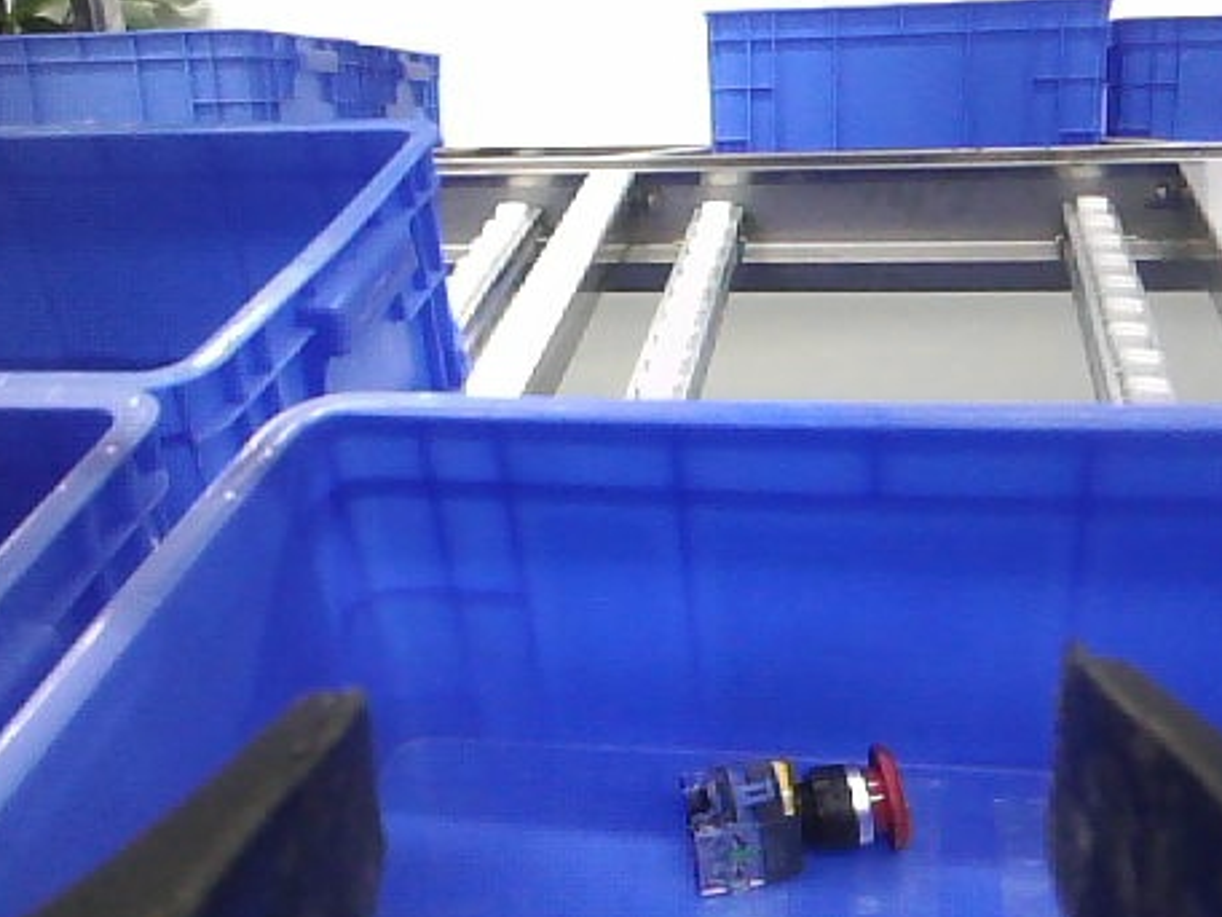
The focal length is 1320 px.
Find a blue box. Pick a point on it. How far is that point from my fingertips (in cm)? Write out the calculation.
Where the fingertips would meet: at (720, 774), depth ≈ 11.7 cm
Blue box: at (995, 73), depth ≈ 145.2 cm
Ahead = object depth − fingertip depth = 145.2 − 11.7 = 133.5 cm
Right of the fingertips ≈ 33.6 cm
Down from the fingertips ≈ -40.2 cm
Total distance = √(ahead² + right² + down²) = √(133.5² + 33.6² + (-40.2)²) = 143.4 cm
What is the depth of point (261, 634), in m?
0.442
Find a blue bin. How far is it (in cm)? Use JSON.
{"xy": [582, 601], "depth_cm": 50.5}
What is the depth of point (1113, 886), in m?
0.102
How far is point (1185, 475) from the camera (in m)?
0.442
